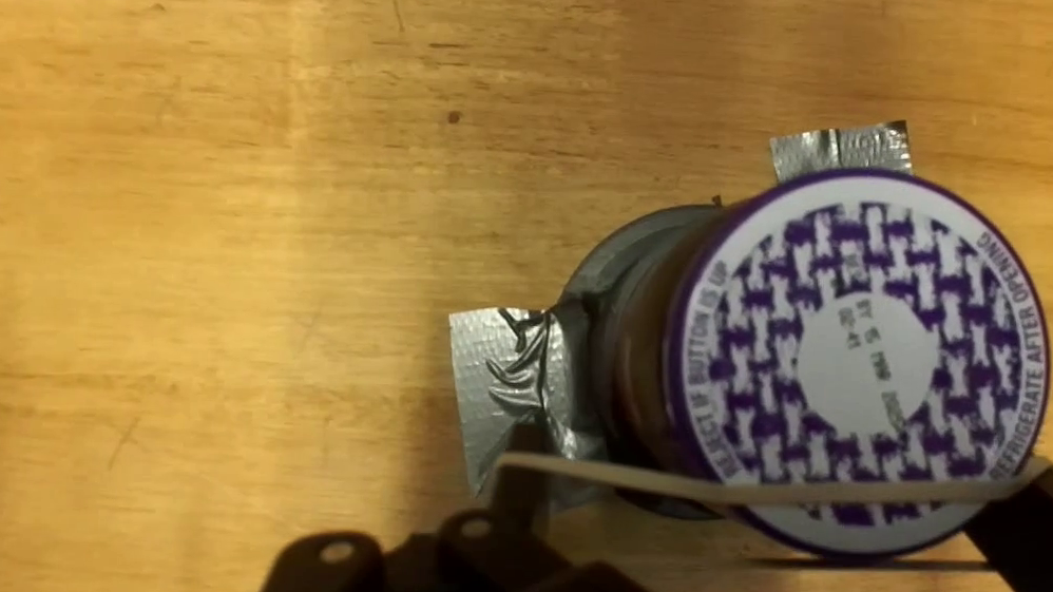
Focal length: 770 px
Input: Would someone who claims the lid lies left of the image centre be mistaken?
Output: yes
Input: Placing a thin print of this photo face down on a lightbox and looking down through the paper, which side would the lid appear on: left or right?
Output: left
